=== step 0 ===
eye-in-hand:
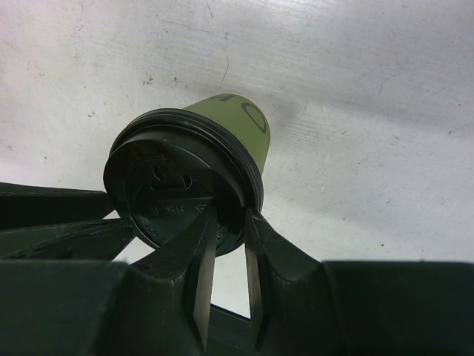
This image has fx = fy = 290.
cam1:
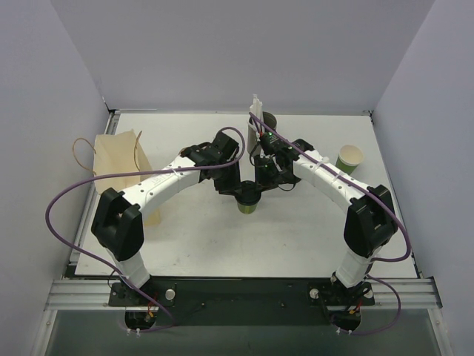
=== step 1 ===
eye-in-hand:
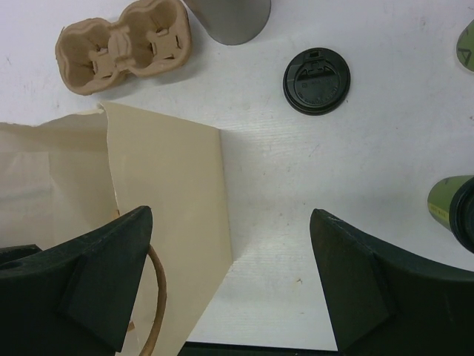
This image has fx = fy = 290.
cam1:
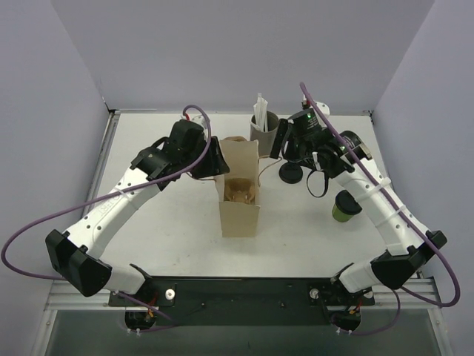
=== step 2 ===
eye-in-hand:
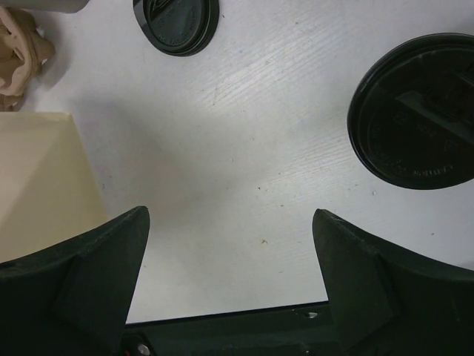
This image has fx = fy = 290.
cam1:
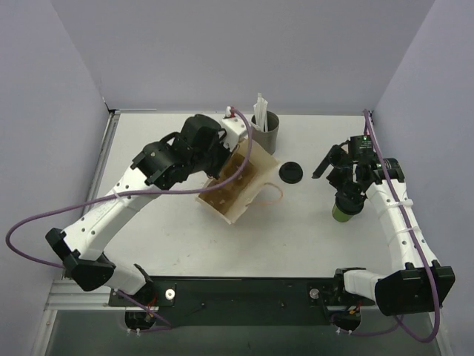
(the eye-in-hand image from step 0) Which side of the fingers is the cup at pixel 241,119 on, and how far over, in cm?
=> right 0.6
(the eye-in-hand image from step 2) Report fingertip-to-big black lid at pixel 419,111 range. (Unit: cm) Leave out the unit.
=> 12.0
